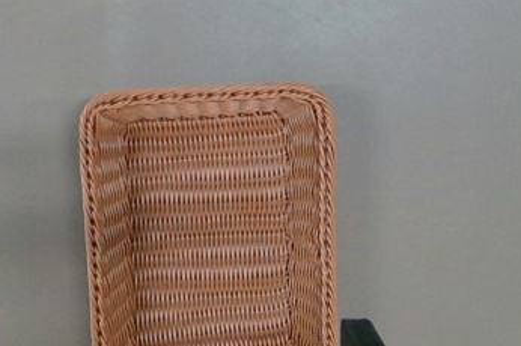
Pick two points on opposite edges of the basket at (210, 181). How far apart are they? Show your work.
True size ~ 24.1 cm
Edges: (88, 260), (333, 248)
Apparent size = sqrt((333 - 88)**2 + (260 - 248)**2) = 245 px
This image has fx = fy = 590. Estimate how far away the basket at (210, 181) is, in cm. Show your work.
Distance = focal length * true size / apparent size = 590 * 24.1 / 245 = 58.0 cm
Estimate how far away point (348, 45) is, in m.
0.61
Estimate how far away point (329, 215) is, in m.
0.56
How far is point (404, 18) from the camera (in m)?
0.61
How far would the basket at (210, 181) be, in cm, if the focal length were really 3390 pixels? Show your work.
Distance = focal length * true size / apparent size = 3390 * 24.1 / 245 = 333.5 cm
